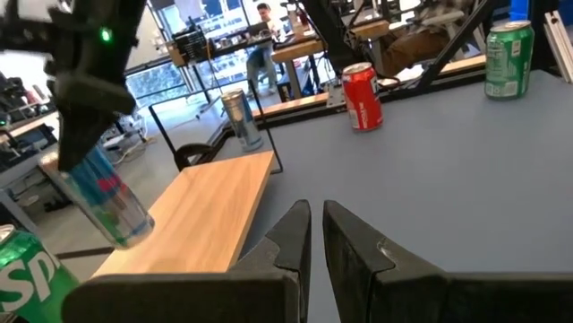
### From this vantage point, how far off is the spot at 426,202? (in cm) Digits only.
37.1

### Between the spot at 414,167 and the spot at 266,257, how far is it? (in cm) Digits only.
42.6

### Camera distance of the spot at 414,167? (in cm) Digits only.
44.2

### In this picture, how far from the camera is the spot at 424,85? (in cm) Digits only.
65.2

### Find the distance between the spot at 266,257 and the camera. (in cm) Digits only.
6.4

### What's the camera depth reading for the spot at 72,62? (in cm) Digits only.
27.7

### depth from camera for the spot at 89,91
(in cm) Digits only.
24.7

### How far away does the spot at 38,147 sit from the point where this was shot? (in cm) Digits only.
297.0

